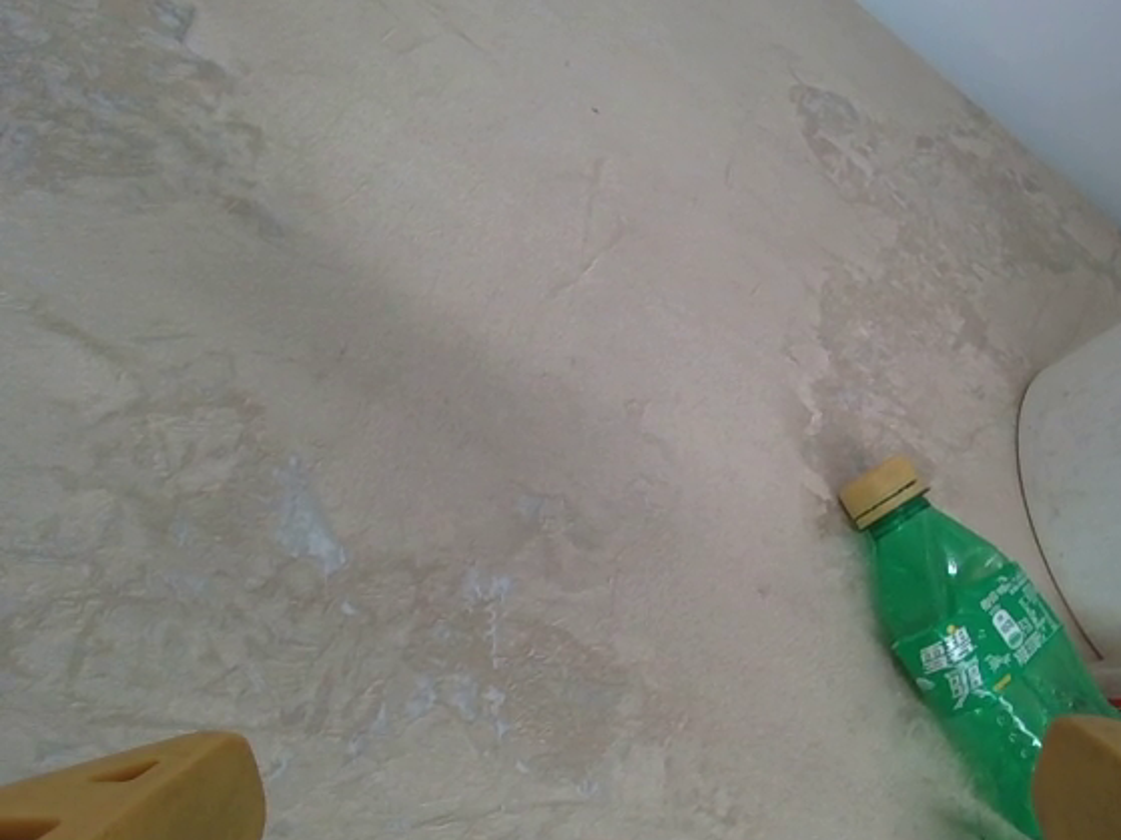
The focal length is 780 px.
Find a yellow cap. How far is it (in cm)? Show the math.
Location: (889, 486)
Endpoints: (847, 511), (913, 470)
Apparent span = sqrt((913 - 847)^2 + (511 - 470)^2) = 78 px
Actual span ≈ 3.0 cm
Depth = focal length * actual span / apparent span = 780 * 3.0 / 78 = 30.0 cm
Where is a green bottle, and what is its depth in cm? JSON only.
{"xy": [977, 640], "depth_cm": 27.8}
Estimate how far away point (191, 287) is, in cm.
22.0
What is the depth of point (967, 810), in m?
0.296
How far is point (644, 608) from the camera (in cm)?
25.7
